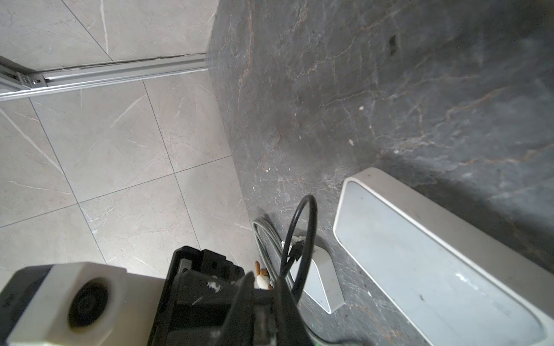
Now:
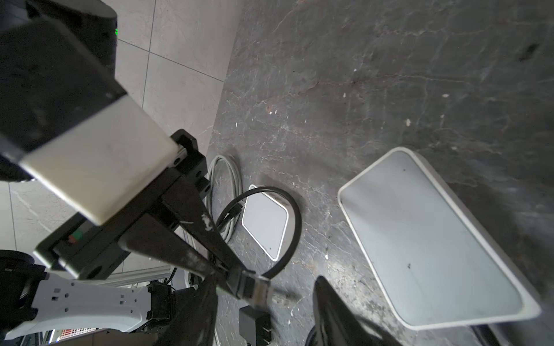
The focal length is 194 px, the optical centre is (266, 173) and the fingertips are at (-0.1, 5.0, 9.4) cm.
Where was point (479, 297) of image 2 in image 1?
[498, 323]
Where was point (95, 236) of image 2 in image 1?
out of view
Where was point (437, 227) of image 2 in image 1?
[416, 248]
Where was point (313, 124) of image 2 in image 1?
[295, 169]
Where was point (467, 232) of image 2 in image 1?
[442, 248]
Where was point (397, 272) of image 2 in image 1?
[418, 308]
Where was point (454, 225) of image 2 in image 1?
[427, 243]
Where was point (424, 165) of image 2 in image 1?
[373, 189]
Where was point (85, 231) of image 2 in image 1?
out of view
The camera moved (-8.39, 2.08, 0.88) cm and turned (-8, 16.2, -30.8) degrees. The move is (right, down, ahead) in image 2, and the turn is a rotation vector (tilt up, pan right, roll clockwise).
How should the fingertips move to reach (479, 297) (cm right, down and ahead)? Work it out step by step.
Same point in image 1: (498, 323)
Lens distortion: small
Without the rotation = (498, 323) rotated by (8, -16.2, 30.8) degrees = (316, 321)
Disparity in x = 316 - 479 = -163 px
Pixels from centre = 316 - 266 = 50 px
Depth = (focal length * move right - pixels from centre * move ahead) / disparity = (194 * (-8.39) - 50 * 0.88) / (-163) = (-1627.66 - 44) / (-163) = -1671.66 / (-163) = 10.3 cm
Right of the camera: about 11.4 cm
Down from the camera: about 6.2 cm
From the fingertips = (right, down, depth) - fingertips = (11.4, 6.2, 10.3) - (-0.1, 5.0, 9.4) = (11.5, 1.2, 0.9) cm
Would closing now pinch that exact spot? no
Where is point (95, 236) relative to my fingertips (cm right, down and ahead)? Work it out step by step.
Same point in image 1: out of view, so can't triangulate
Depth: about 10.3 cm
Right of the camera: about -9.1 cm
Down from the camera: about 3.1 cm
From the fingertips = (right, down, depth) - fingertips = (-9.1, 3.1, 10.3) - (-0.1, 5.0, 9.4) = (-9.0, -1.9, 0.9) cm
Would closing now pinch that exact spot? no
